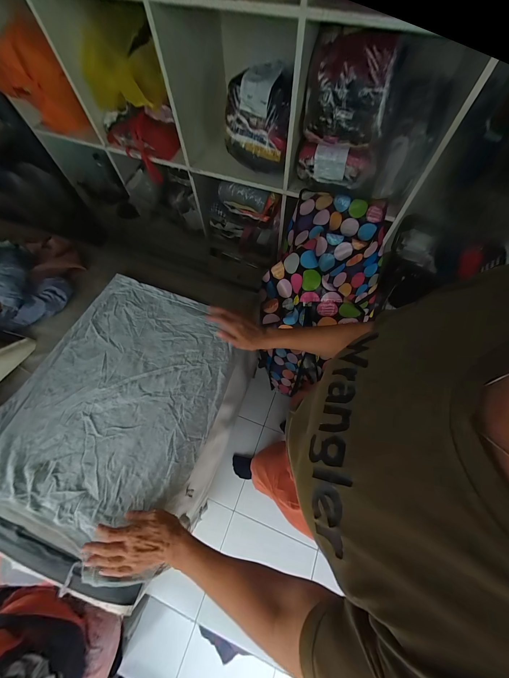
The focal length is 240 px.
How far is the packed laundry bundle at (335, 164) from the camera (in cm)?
85.3
